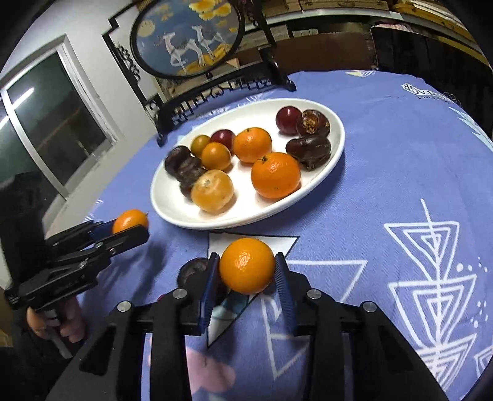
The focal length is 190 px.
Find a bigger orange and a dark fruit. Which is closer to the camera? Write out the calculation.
Bigger orange: pixel (276, 174), depth ≈ 15.4 cm
Dark fruit: pixel (286, 117), depth ≈ 22.3 cm
Comparison: 15.4 < 22.3
Closer to the camera: bigger orange
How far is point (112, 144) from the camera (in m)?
1.10
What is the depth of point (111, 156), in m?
1.05
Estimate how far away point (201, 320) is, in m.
0.07
